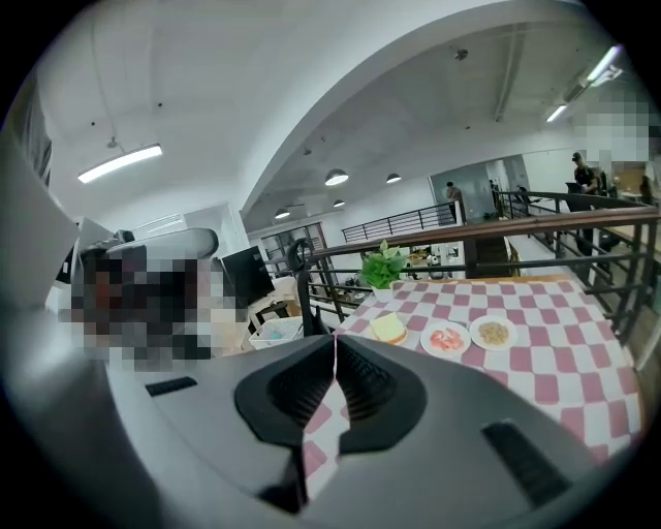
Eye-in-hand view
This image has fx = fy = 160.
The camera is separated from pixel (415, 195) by 517.6 cm.
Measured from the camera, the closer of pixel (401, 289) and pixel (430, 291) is pixel (430, 291).
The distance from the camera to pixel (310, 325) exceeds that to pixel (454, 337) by 41.7 cm.
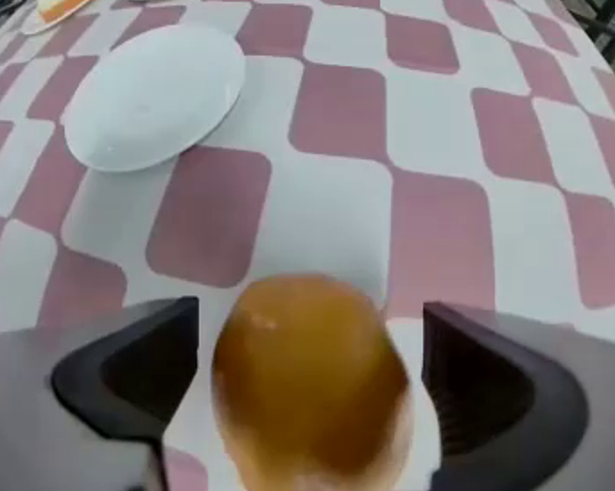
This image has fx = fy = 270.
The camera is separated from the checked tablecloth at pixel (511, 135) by 16.3 cm.
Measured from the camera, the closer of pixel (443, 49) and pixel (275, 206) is pixel (275, 206).
